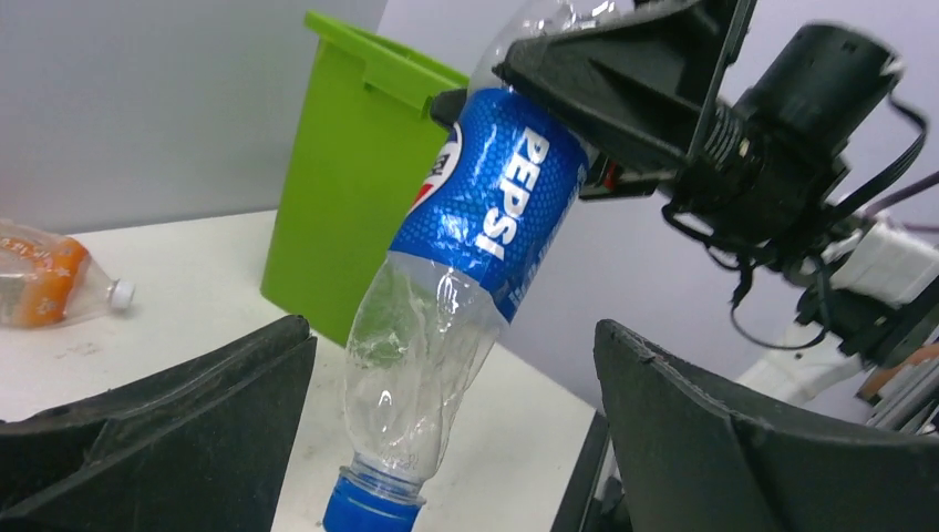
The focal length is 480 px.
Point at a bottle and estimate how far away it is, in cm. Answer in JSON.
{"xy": [497, 194], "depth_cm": 17.1}
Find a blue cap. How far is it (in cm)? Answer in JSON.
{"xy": [360, 510], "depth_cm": 14.8}
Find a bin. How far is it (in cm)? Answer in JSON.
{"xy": [370, 139], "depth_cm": 54.9}
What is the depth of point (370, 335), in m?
0.165
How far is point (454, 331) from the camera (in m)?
0.161
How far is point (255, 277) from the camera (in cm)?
71.6
